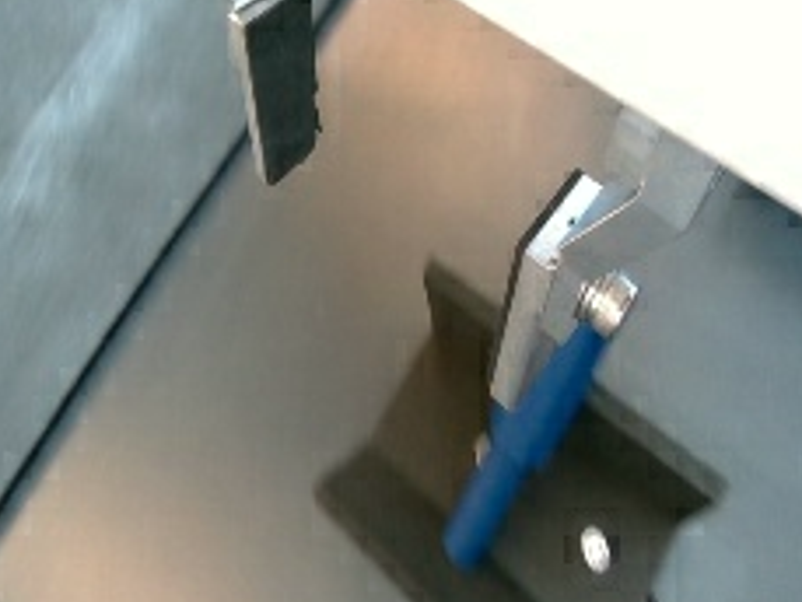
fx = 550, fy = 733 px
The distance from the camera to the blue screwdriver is 187 millimetres.
